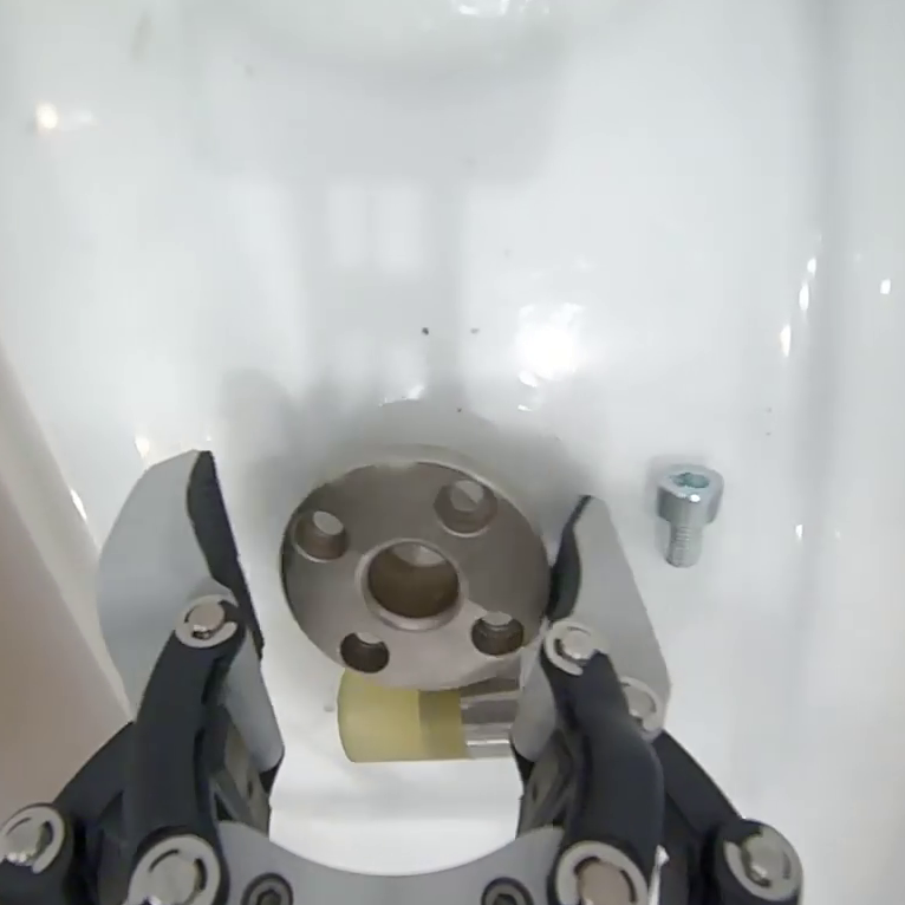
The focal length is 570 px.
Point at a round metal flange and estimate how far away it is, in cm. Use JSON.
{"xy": [410, 581], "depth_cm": 12.4}
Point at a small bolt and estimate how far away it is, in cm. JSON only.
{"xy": [685, 506], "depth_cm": 11.4}
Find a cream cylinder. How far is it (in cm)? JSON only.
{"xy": [398, 724], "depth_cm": 14.0}
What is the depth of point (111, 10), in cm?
9.8
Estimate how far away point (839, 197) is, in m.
0.089
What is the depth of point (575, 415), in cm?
11.4
